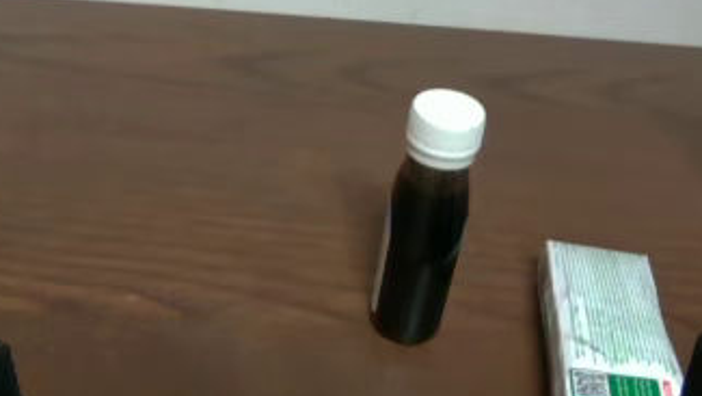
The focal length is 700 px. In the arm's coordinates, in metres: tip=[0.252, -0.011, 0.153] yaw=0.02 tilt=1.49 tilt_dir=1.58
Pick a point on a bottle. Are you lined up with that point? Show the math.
Bottle: pixel (428, 208)
Where the gripper would land, going straight down: below the picture
Offset right in the picture: about 0.048 m
Offset up in the picture: about 0.159 m
Picture right, in the arm's axes = (cos(yaw), sin(yaw)) = (cos(0.02), sin(0.02)) = (1.000, 0.020)
Picture up, in the arm's axes = (-sin(yaw), cos(yaw)) = (-0.020, 1.000)
Move = offset right * picture right + offset up * picture up = 0.048 * (1.000, 0.020) + 0.159 * (-0.020, 1.000) = (0.045, 0.160) m
Goal = tip + move = (0.252, -0.011) + (0.045, 0.160) = (0.297, 0.149) m
Distance to move = sqrt(0.045^2 + 0.160^2) = 0.166 m
Lined up (within 0.02 m)? 0.166 >= 0.02, so no
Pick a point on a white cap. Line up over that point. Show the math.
White cap: pixel (448, 111)
Where the gripper would land, going straight down: below the picture
Offset right in the picture: about 0.049 m
Offset up in the picture: about 0.170 m
Picture right, in the arm's axes = (cos(yaw), sin(yaw)) = (cos(0.02), sin(0.02)) = (1.000, 0.020)
Picture up, in the arm's axes = (-sin(yaw), cos(yaw)) = (-0.020, 1.000)
Move = offset right * picture right + offset up * picture up = 0.049 * (1.000, 0.020) + 0.170 * (-0.020, 1.000) = (0.046, 0.171) m
Goal = tip + move = (0.252, -0.011) + (0.046, 0.171) = (0.298, 0.160) m
Distance to move = sqrt(0.046^2 + 0.171^2) = 0.177 m
Lined up before moving (within 0.02 m)? 0.177 >= 0.02, so no
